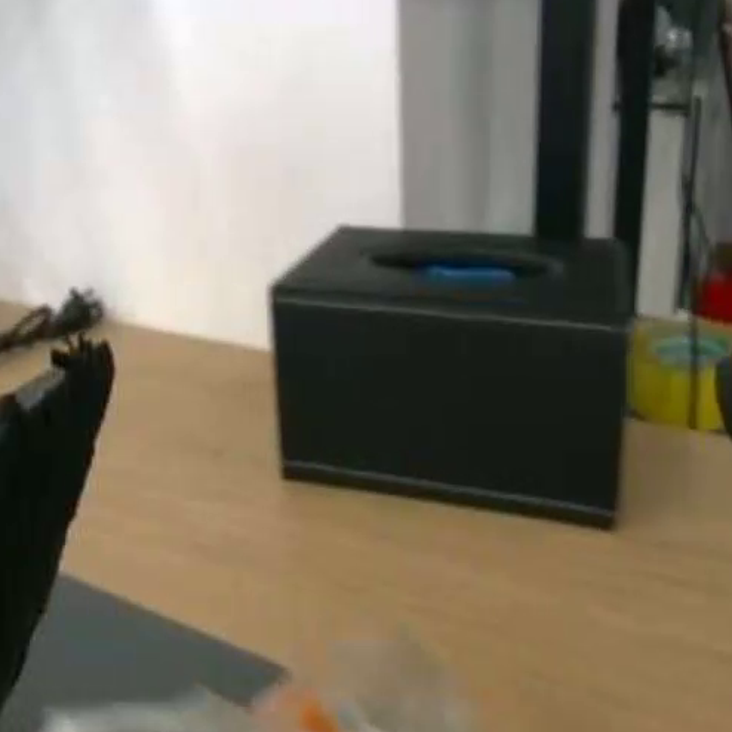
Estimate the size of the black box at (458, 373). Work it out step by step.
Real size ≈ 19.8 cm
Edge pixels: (276, 362), (625, 384)
Size in pixels = √((625 − 276)² + (384 − 362)²) = 350 px
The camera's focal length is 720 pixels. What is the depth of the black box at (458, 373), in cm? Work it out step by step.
Depth = focal length × real size / size in pixels = 720 × 19.8 / 350 = 40.7 cm
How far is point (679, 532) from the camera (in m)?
0.405
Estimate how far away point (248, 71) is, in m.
0.582
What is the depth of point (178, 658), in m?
0.349
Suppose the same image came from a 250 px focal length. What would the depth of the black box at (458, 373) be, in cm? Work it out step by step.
Depth = focal length × real size / size in pixels = 250 × 19.8 / 350 = 14.1 cm
